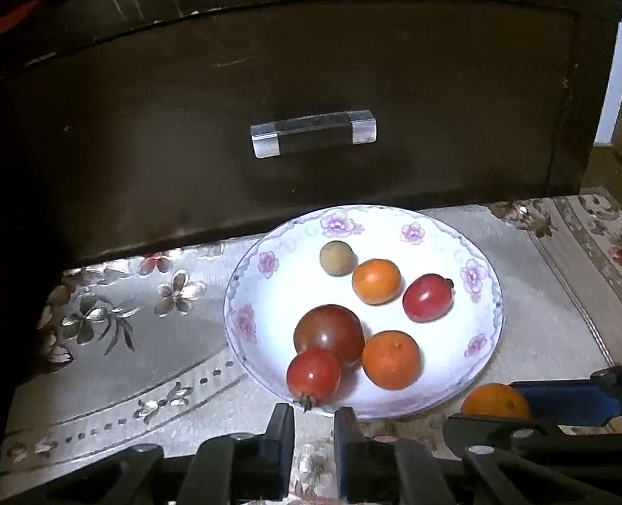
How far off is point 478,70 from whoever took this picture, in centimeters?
30.6 cm.
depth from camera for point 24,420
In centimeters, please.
25.1 cm.
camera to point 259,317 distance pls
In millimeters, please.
292 mm.
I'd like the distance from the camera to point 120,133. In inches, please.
11.7 in.
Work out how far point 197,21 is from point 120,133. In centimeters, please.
9.9 cm.
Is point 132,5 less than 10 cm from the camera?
No.
